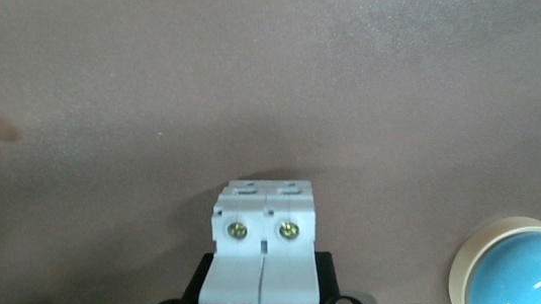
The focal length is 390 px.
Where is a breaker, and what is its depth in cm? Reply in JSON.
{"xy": [264, 230], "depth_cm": 13.5}
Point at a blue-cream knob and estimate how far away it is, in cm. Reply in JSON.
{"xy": [533, 291], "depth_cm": 15.5}
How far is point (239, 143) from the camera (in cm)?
17.5
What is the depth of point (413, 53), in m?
0.175
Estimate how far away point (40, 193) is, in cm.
17.3
